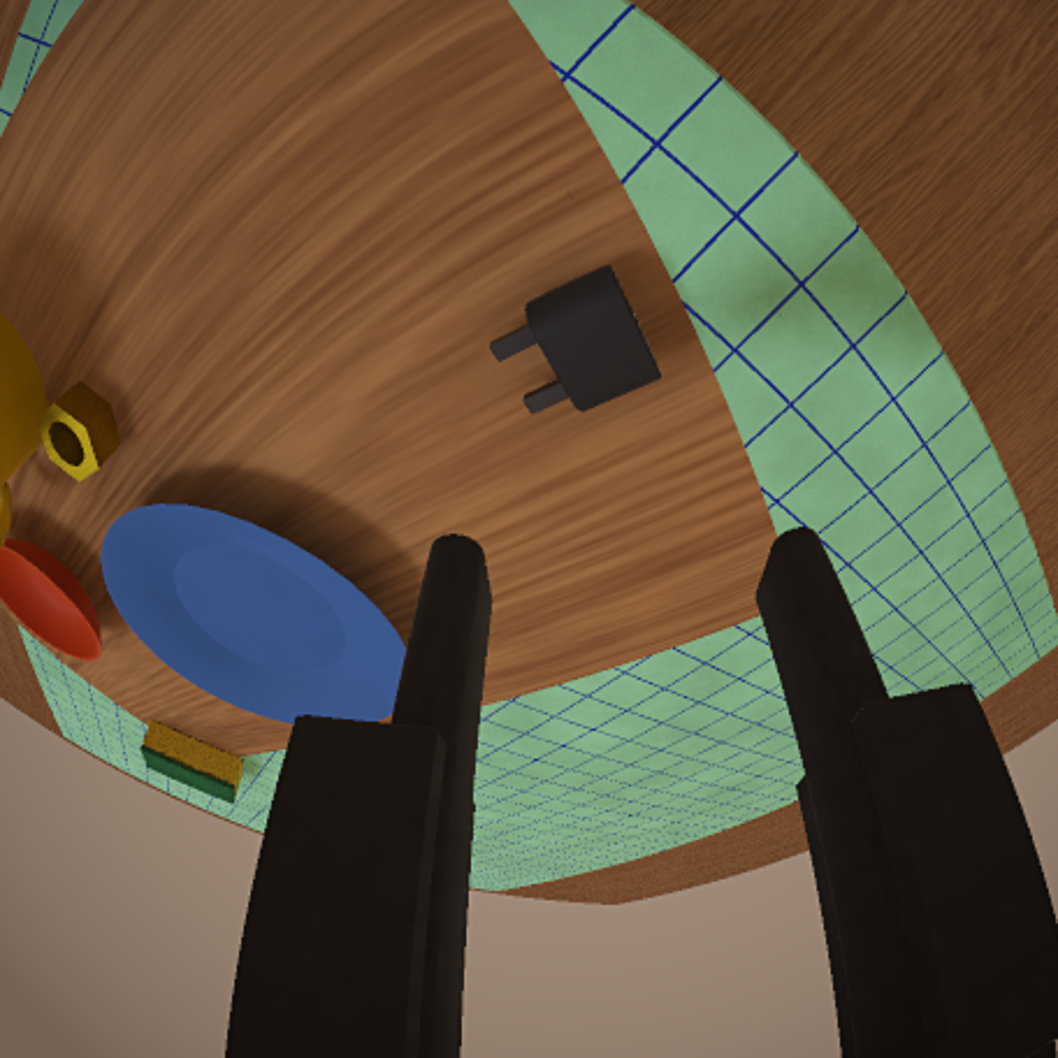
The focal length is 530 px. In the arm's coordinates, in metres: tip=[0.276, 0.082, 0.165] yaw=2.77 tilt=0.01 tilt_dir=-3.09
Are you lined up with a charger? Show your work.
Charger: at (583, 342)
Spot straight below the gripper: (602, 390)
Offset right in the image: about -0.006 m
Offset up in the image: about 0.017 m
Image right, in the arm's axes = (cos(yaw), sin(yaw)) = (cos(2.77), sin(2.77)) = (-0.932, 0.363)
Image up, in the arm's axes = (-sin(yaw), cos(yaw)) = (-0.363, -0.932)
Move = offset right * image right + offset up * image up = -0.006 * (-0.932, 0.363) + 0.017 * (-0.363, -0.932) = (-0.001, -0.018) m
Target = tip + move = (0.276, 0.082) + (-0.001, -0.018) = (0.275, 0.064) m
Length of the move = sqrt((-0.001)^2 + (-0.018)^2) = 0.018 m
Lined up (within 0.02 m)? 0.018 < 0.02, so yes
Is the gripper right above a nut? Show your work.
Nut: at (91, 428)
Spot straight below the gripper: (602, 390)
Offset right in the image: about -0.219 m
Offset up in the image: about 0.000 m
Image right, in the arm's axes = (cos(yaw), sin(yaw)) = (cos(2.77), sin(2.77)) = (-0.932, 0.363)
Image up, in the arm's axes = (-sin(yaw), cos(yaw)) = (-0.363, -0.932)
Move = offset right * image right + offset up * image up = -0.219 * (-0.932, 0.363) + 0.000 * (-0.363, -0.932) = (0.204, -0.079) m
Target = tip + move = (0.276, 0.082) + (0.204, -0.079) = (0.480, 0.003) m
Length of the move = sqrt(0.204^2 + (-0.079)^2) = 0.219 m
Lined up (within 0.02 m)? 0.219 >= 0.02, so no
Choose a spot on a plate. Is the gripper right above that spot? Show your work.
Plate: at (251, 616)
Spot straight below the gripper: (602, 390)
Offset right in the image: about -0.193 m
Offset up in the image: about -0.136 m
Image right, in the arm's axes = (cos(yaw), sin(yaw)) = (cos(2.77), sin(2.77)) = (-0.932, 0.363)
Image up, in the arm's axes = (-sin(yaw), cos(yaw)) = (-0.363, -0.932)
Move = offset right * image right + offset up * image up = -0.193 * (-0.932, 0.363) + (-0.136) * (-0.363, -0.932) = (0.229, 0.057) m
Target = tip + move = (0.276, 0.082) + (0.229, 0.057) = (0.505, 0.139) m
Length of the move = sqrt(0.229^2 + 0.057^2) = 0.236 m
Lined up (within 0.02 m)? 0.236 >= 0.02, so no
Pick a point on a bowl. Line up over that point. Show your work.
Bowl: at (45, 599)
Spot straight below the gripper: (602, 390)
Offset right in the image: about -0.410 m
Offset up in the image: about -0.138 m
Image right, in the arm's axes = (cos(yaw), sin(yaw)) = (cos(2.77), sin(2.77)) = (-0.932, 0.363)
Image up, in the arm's axes = (-sin(yaw), cos(yaw)) = (-0.363, -0.932)
Move = offset right * image right + offset up * image up = -0.410 * (-0.932, 0.363) + (-0.138) * (-0.363, -0.932) = (0.432, -0.020) m
Target = tip + move = (0.276, 0.082) + (0.432, -0.020) = (0.708, 0.062) m
Length of the move = sqrt(0.432^2 + (-0.020)^2) = 0.432 m
Lined up already (within 0.02 m)? 0.432 >= 0.02, so no
